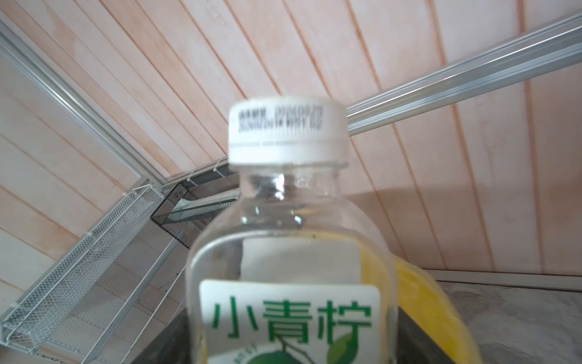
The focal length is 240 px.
Estimate how far the point at (431, 18) lies from the point at (100, 289) in the physical scene. Report lengths in mm.
about 784 millimetres

The point at (13, 80) from the point at (118, 50), distance in mm?
about 287 millimetres

Checking: how far is the point at (13, 80) from my camera right now in mm?
about 510 millimetres

which is deeper the point at (224, 154) or the point at (558, 336)
the point at (224, 154)

